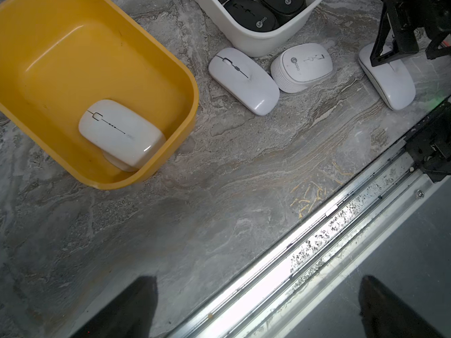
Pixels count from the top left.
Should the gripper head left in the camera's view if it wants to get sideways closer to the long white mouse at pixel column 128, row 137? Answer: yes
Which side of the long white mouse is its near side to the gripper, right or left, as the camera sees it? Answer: right
